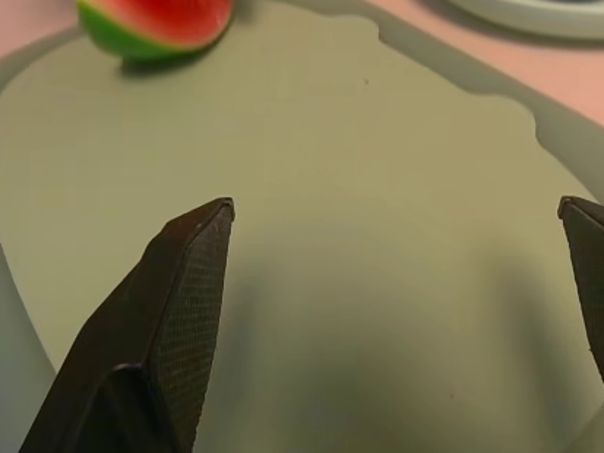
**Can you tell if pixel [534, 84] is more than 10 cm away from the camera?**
Yep.

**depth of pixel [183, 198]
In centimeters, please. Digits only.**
19.7

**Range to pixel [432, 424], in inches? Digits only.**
5.3

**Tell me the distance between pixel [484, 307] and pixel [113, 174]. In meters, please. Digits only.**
0.135

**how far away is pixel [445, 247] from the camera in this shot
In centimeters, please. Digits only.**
16.8

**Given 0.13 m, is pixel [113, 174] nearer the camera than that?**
Nope.

